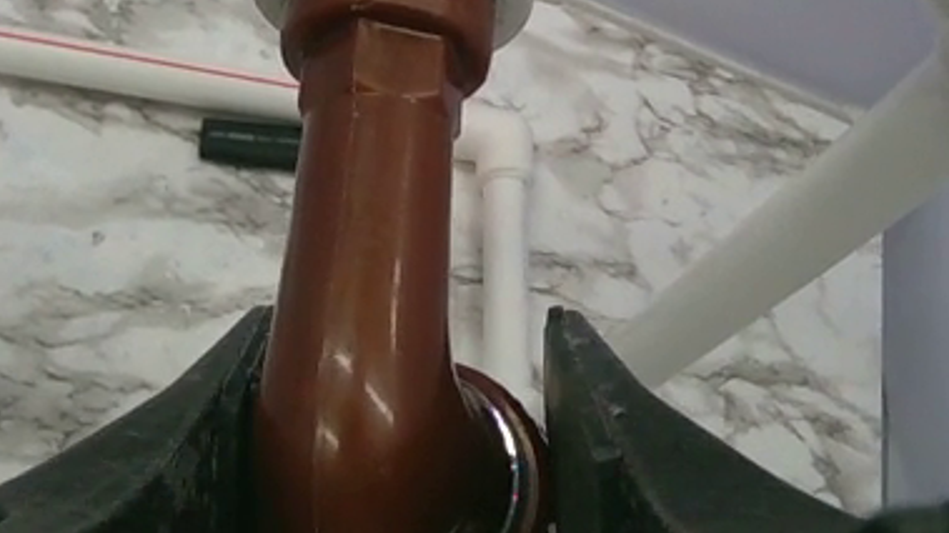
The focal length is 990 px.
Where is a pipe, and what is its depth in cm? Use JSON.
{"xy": [917, 136], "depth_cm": 21.3}
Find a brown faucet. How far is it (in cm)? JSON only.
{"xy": [399, 479], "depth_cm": 9.7}
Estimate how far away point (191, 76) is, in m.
0.55
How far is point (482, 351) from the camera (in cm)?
51.6
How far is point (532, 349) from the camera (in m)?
0.53
